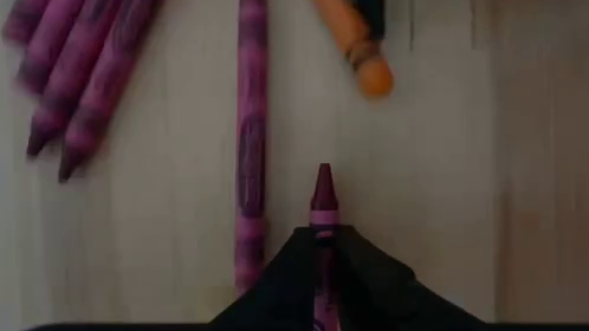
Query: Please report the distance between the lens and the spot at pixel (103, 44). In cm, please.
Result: 11.5 cm
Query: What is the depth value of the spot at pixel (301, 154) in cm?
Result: 11.2 cm
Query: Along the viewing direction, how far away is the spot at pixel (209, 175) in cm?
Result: 11.5 cm
